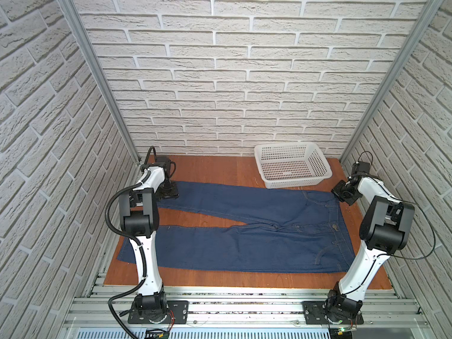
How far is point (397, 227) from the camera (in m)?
0.558
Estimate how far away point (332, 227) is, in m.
0.957
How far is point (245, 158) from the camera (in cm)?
125.7
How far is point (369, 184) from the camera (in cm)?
69.8
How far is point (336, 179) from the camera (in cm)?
117.3
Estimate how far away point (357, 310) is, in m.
0.656
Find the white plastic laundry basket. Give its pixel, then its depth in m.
(301, 164), 1.229 m
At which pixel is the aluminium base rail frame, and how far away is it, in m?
(308, 307), 0.765 m
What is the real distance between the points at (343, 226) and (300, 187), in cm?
27.0
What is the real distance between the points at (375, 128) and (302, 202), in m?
0.488
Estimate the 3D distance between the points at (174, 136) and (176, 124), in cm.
8.5
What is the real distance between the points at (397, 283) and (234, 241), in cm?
68.2
